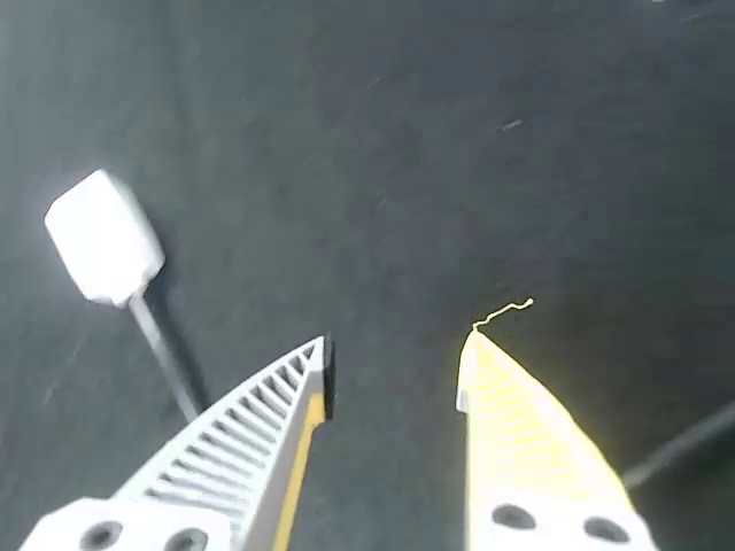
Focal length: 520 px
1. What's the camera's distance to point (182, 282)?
~0.224 m
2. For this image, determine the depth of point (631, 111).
~0.200 m
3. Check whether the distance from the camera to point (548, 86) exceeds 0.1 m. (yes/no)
yes
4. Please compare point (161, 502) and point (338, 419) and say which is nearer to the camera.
point (161, 502)
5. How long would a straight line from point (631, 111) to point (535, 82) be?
~0.038 m
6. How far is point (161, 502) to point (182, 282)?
~0.154 m
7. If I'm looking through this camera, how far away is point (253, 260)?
~0.219 m
